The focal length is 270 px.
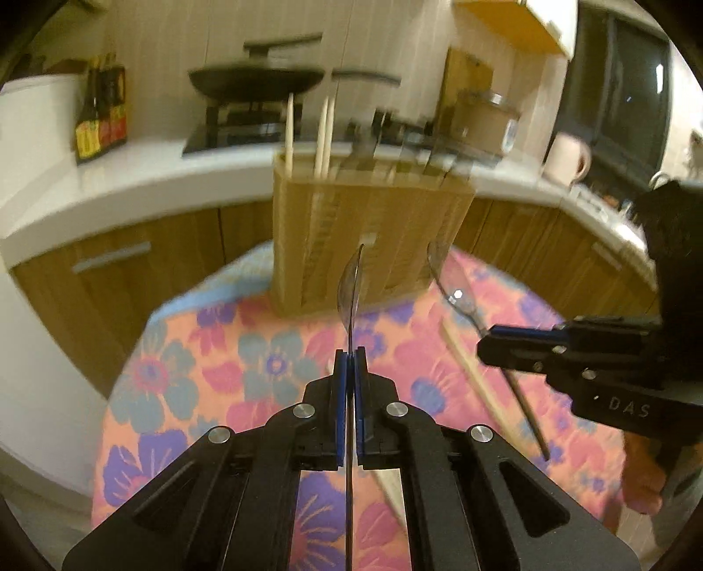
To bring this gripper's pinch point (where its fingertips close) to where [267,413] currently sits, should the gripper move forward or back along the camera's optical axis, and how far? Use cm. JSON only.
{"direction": "forward", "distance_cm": 5.2}

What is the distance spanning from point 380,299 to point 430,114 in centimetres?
105.9

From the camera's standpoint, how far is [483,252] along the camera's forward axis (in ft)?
2.338

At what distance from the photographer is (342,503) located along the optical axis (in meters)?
0.141

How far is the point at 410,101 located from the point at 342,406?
3.768 ft

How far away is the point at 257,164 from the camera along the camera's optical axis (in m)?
0.288

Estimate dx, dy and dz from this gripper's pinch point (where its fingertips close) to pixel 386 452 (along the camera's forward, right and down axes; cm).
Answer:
(-6.6, 1.0, 1.0)

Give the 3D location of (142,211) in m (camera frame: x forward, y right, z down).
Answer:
(0.248, -0.257, -0.099)

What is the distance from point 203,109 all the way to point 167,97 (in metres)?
0.134

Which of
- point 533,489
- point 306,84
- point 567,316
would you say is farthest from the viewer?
point 567,316

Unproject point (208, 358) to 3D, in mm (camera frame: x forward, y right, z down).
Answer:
(205, -123, 58)

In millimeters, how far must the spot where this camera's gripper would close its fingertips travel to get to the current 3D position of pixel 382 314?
155

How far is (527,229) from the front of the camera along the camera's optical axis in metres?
0.757

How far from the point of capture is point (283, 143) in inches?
14.80

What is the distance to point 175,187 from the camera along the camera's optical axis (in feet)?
0.834

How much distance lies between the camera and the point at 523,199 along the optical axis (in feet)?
2.013

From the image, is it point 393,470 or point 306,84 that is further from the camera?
point 306,84

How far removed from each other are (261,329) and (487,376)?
22.8 centimetres

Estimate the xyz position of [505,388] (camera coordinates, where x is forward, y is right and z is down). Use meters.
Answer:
(0.231, 0.157, 0.099)

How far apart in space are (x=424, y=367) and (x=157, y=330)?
0.852 feet

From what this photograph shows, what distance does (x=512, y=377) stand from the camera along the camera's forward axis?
0.792 feet

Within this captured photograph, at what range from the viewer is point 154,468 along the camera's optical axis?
0.406 ft

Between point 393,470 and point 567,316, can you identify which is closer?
point 393,470

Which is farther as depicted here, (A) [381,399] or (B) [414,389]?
(B) [414,389]

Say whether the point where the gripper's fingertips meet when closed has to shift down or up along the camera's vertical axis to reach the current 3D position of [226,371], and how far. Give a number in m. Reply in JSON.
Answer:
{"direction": "down", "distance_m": 0.032}

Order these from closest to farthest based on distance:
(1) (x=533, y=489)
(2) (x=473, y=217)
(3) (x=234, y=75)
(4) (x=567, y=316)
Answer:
(1) (x=533, y=489) → (3) (x=234, y=75) → (2) (x=473, y=217) → (4) (x=567, y=316)
